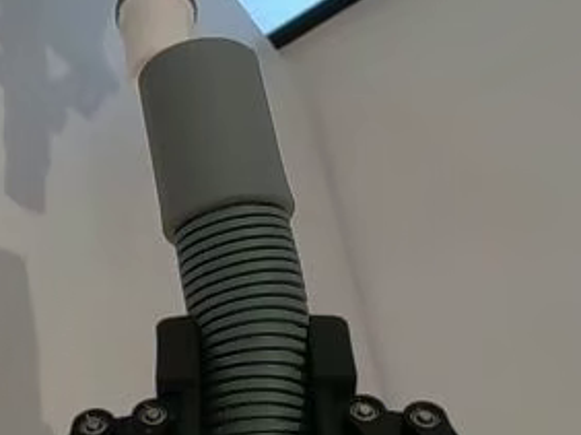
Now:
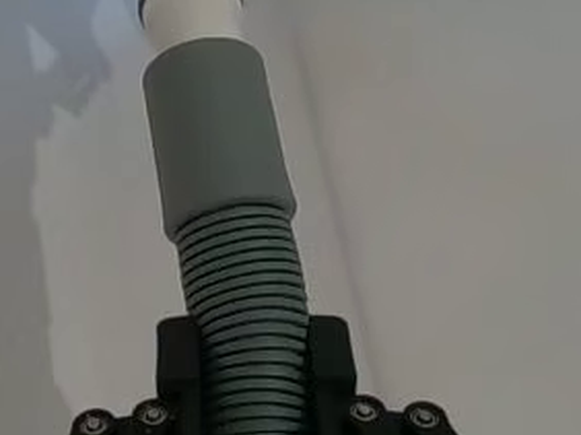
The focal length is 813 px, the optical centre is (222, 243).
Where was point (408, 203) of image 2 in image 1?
[423, 263]
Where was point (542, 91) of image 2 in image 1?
[548, 154]
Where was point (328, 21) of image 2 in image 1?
[343, 91]
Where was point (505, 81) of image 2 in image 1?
[512, 145]
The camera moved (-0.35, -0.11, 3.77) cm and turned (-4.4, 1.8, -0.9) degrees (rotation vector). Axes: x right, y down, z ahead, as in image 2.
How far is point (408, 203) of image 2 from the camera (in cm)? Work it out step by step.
In image 1: (423, 263)
Lens distortion: small
Corrected for the turn = (423, 263) rotated by (4.4, -1.8, 0.9) degrees = (396, 204)
Parallax in x = 396 − 408 = -12 px
Pixels from centre = 396 − 222 = 174 px
Depth = (focal length × move right − pixels from centre × move ahead) ÷ parallax = (813 × (-0.35) − 174 × 3.77) ÷ (-12) = (-284.55 − 655.98) ÷ (-12) = -940.53 ÷ (-12) = 78.4 cm
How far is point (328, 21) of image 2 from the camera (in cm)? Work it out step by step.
In image 1: (343, 91)
Lens distortion: small
Corrected for the turn = (343, 91) rotated by (4.4, -1.8, 0.9) degrees = (322, 28)
Parallax in y = 28 − 21 = 7 px, too small to triangulate
Depth by eye ≈ 98.3 cm
